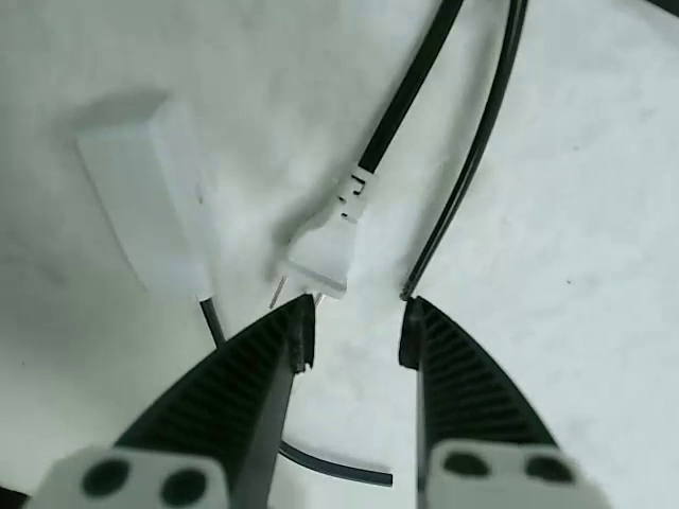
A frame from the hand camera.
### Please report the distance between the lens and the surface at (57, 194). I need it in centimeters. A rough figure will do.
Close to 14 centimeters.

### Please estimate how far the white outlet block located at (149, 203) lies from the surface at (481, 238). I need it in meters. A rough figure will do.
Approximately 0.09 meters.

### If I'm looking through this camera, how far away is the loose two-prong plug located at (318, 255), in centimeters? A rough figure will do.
About 14 centimeters.

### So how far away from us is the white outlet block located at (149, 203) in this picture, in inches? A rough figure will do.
Depth: 5 inches.

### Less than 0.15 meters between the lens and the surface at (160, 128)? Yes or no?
Yes

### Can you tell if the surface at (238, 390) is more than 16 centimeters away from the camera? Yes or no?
No

